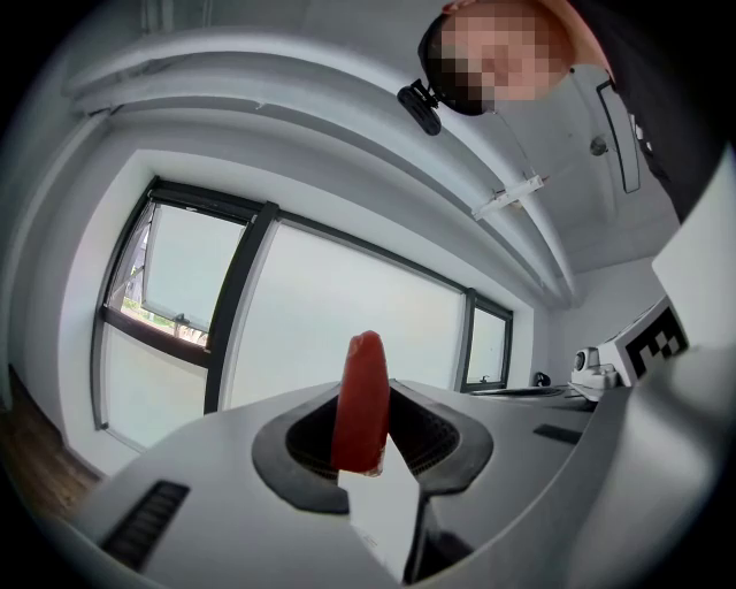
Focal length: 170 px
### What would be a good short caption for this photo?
Fisheye view of a room with frosted windows

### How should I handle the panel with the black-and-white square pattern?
Hold it by its edges and keep the printed pattern clean and uncovered.

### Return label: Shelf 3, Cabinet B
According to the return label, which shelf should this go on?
Shelf 3

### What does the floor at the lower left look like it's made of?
Wood or wood-look planks

### Find the depth of pixel (x=400, y=244). In centimetres, please. Leave out the unit.
101.9

